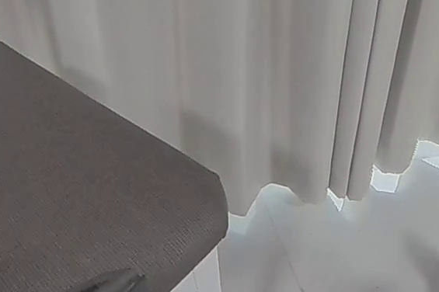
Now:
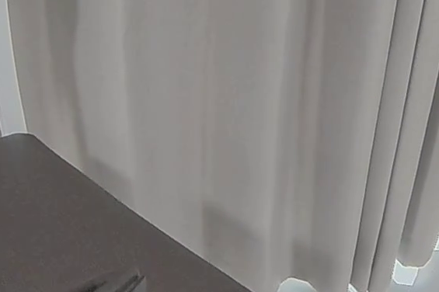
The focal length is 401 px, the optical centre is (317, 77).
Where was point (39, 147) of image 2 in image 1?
[10, 55]
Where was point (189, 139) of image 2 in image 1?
[162, 43]
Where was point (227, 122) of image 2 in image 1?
[198, 23]
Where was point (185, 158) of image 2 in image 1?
[159, 63]
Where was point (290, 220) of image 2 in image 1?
[267, 125]
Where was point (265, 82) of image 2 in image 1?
out of view
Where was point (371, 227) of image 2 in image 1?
[347, 130]
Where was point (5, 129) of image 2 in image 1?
out of view
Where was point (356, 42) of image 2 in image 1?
out of view
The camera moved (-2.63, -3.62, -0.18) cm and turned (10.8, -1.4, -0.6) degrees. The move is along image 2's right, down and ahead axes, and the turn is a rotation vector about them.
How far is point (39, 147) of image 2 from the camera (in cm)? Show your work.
Same point in image 1: (10, 55)
Lens distortion: too large to triangulate
Estimated depth ≈ 35.9 cm
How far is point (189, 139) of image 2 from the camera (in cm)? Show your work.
Same point in image 1: (162, 43)
Lens distortion: too large to triangulate
Estimated depth ≈ 58.5 cm
